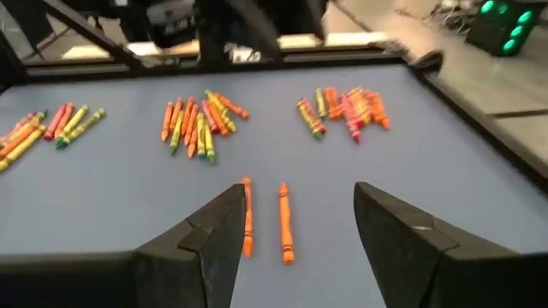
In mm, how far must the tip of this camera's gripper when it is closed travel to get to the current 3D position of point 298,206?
179

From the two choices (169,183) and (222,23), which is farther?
(169,183)

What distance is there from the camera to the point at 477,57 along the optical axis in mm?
2756

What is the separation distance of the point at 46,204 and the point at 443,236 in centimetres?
35.6

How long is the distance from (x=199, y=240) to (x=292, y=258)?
0.618 ft

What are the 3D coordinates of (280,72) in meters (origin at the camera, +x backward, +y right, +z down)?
(-0.525, 0.015, -0.154)

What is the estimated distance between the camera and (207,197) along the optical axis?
29.4 centimetres

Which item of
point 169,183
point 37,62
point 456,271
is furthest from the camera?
point 37,62

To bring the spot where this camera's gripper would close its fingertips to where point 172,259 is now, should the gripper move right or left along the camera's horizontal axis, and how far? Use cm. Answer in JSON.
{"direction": "left", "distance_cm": 3.0}

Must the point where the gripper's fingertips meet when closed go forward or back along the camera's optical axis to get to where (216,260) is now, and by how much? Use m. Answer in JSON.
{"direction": "back", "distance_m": 0.040}

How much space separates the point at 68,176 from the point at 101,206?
0.243 feet

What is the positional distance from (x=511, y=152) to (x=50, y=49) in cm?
338.1

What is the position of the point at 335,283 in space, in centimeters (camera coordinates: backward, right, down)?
(-22.4, 5.1, 10.5)

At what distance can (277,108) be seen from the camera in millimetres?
428

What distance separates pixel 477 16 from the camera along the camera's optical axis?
9.552 ft

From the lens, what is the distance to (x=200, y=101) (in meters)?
0.446

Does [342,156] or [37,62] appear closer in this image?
[342,156]

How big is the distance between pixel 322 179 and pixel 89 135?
0.317m

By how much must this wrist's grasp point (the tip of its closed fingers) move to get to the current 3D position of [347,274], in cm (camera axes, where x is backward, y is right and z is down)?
(-12.1, 5.1, 8.1)

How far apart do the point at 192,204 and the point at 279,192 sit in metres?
0.091

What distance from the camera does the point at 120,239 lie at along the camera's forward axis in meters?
0.256

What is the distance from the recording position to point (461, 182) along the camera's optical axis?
30.4cm

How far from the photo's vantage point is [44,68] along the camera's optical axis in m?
0.519

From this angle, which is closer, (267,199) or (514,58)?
(267,199)

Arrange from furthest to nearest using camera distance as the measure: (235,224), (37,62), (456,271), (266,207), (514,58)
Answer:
(514,58), (37,62), (266,207), (235,224), (456,271)

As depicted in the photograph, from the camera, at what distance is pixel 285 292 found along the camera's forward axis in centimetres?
22.0

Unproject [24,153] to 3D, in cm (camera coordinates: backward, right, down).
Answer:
(-35.0, -31.4, -0.1)
